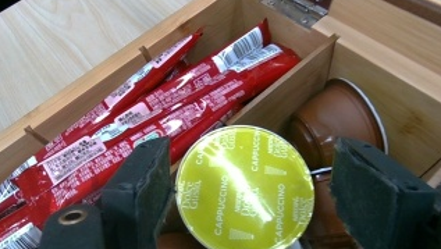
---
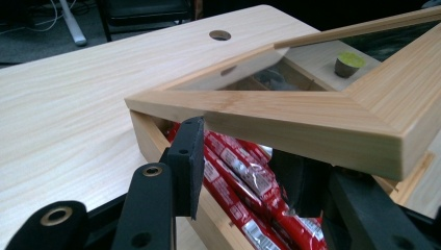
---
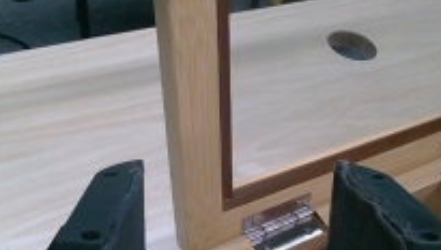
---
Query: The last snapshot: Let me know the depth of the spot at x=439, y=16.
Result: Close to 9.3 inches.
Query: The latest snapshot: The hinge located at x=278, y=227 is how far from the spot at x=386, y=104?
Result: Approximately 3.3 inches.
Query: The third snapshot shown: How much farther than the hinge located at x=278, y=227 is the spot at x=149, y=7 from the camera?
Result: Around 56.8 inches deeper.
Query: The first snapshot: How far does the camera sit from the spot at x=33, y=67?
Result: Roughly 11.4 inches from the viewpoint.
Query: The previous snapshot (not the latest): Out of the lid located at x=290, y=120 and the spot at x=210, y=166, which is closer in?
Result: The lid located at x=290, y=120 is in front.
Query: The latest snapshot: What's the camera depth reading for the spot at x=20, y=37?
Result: 55.8 inches from the camera.
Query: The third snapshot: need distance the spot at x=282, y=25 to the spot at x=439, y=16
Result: Just about 3.9 inches.
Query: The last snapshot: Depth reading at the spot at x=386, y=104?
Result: Approximately 9.4 inches.
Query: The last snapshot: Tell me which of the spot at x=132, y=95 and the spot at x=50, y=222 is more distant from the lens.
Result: I'd go with the spot at x=132, y=95.
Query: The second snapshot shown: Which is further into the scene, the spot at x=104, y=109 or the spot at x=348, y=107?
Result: The spot at x=104, y=109 is the farther one.
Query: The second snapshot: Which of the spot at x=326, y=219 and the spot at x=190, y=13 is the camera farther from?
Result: The spot at x=190, y=13 lies farther out.
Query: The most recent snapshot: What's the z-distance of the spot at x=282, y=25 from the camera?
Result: It's roughly 7.3 inches from the lens.
